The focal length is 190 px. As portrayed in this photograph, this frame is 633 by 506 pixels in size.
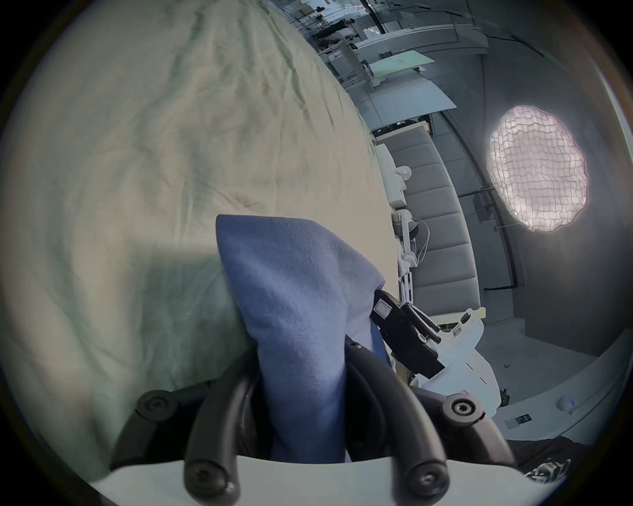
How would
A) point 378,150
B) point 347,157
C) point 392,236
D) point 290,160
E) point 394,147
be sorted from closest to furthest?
point 290,160
point 347,157
point 392,236
point 378,150
point 394,147

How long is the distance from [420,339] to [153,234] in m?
0.235

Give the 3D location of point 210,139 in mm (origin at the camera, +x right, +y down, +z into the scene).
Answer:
(-69, -75, 94)

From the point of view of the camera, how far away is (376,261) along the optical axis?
1.225 ft

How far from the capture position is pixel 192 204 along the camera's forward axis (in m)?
0.083

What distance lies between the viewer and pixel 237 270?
72 millimetres

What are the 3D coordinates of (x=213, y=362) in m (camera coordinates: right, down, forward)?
(-0.053, 0.056, 0.076)

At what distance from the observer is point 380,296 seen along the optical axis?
21.6cm

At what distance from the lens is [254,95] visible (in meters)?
0.134

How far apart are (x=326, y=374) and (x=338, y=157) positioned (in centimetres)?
32.8

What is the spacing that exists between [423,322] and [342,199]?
20.4 cm

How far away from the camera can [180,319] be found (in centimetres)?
6.8

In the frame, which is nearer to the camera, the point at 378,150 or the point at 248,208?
the point at 248,208

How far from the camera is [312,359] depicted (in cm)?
6.3

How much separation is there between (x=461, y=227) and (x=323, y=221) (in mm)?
881

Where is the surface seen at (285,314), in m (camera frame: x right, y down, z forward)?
(-0.012, 0.023, 0.069)

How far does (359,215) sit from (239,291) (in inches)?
11.94

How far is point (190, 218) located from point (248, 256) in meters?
0.042

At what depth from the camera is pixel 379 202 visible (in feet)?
1.837

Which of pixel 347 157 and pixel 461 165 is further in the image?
pixel 461 165

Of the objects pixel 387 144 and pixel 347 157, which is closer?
pixel 347 157

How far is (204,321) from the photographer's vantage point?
0.079 m

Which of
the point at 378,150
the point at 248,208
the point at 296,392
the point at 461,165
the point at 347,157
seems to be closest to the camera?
the point at 296,392
